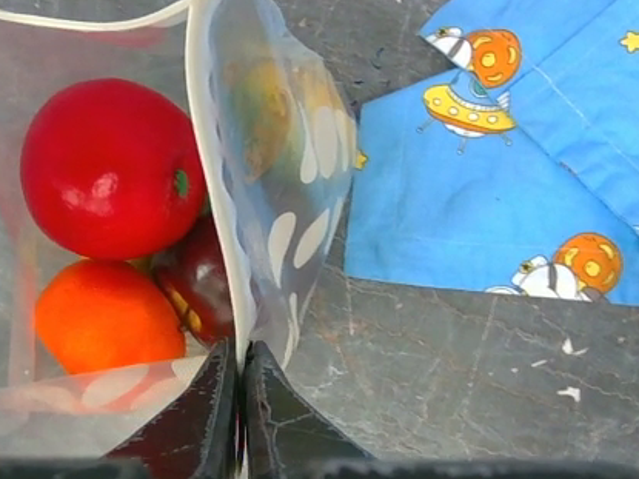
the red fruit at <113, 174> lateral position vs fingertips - 5.0 cm left
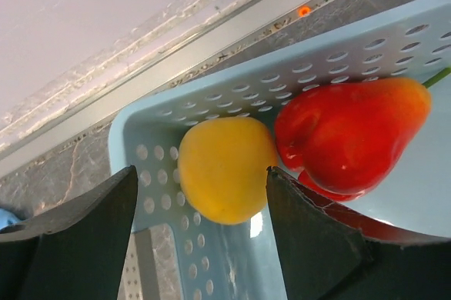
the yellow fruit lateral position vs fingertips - 1.4 cm right
